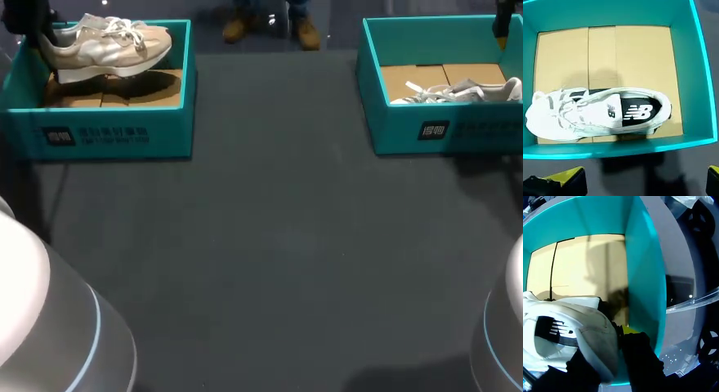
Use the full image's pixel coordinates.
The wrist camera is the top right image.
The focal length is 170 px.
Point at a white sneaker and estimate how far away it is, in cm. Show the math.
Location: (599, 113)
Edge pixels: (596, 90), (600, 136)
Size in pixels = sqrt((600 - 596)^2 + (136 - 90)^2) = 46 px
Actual size ≈ 7.9 cm
Depth = focal length * actual size / size in pixels = 170 * 7.9 / 46 = 29.2 cm
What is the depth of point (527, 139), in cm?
29.7
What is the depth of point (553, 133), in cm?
28.4
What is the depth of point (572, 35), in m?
0.37
